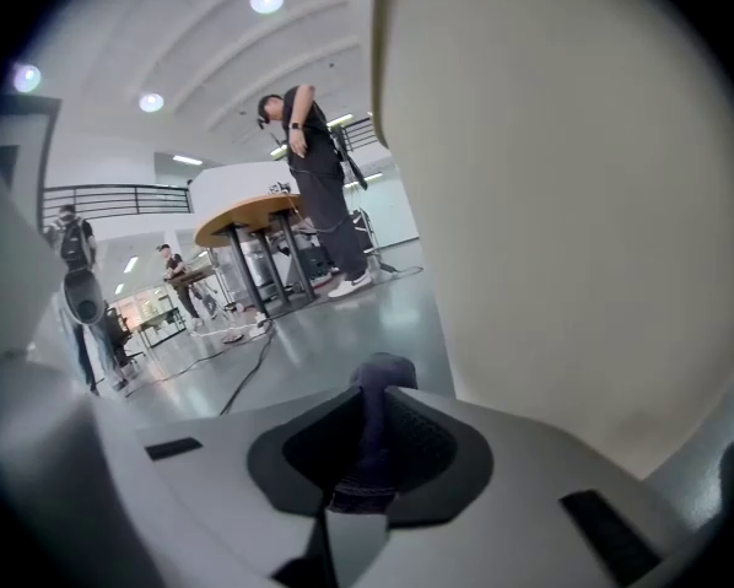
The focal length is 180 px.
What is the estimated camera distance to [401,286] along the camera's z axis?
3.404ft

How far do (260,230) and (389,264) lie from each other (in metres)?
1.327

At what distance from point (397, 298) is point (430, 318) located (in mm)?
306

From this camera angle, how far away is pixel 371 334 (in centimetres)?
59.3

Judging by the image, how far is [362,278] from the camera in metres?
1.191

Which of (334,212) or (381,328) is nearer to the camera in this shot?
(381,328)

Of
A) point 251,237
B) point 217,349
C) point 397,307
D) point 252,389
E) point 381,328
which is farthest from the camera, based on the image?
point 251,237

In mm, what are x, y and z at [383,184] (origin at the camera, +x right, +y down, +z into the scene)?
(492, -3310, 5125)

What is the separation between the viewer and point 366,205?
17.608 feet

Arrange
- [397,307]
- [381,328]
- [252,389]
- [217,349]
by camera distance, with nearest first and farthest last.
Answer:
[252,389]
[381,328]
[397,307]
[217,349]

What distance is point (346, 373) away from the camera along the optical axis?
16.62 inches

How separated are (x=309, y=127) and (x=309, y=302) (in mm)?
1229

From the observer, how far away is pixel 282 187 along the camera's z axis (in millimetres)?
1053

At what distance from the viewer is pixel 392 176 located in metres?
5.010

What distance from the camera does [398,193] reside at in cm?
513.6

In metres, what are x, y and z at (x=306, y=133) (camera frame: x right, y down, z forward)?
(-0.388, -1.019, 0.928)

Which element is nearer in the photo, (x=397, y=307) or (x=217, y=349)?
(x=397, y=307)

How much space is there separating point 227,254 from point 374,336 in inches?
103.35

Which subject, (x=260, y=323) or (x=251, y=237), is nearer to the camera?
(x=260, y=323)

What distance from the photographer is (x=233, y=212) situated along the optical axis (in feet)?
3.052

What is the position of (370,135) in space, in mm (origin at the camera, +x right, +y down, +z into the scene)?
(68, -4300, 4133)

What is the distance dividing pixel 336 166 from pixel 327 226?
41.3 cm

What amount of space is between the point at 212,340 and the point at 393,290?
1423mm
